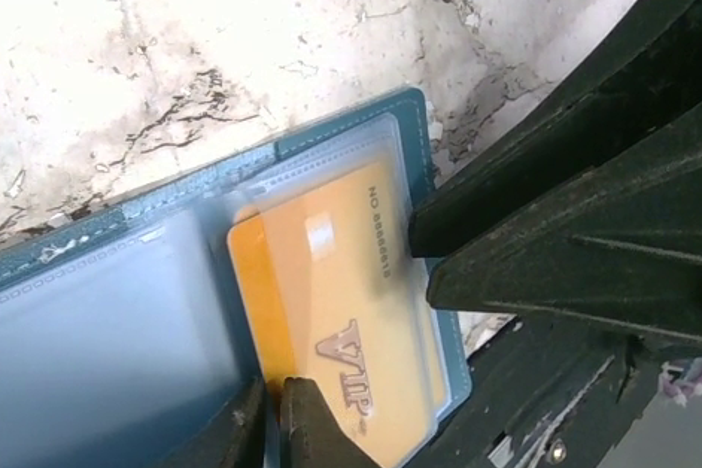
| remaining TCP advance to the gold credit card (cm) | 3.1 |
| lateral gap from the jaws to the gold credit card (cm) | right by 1.5 |
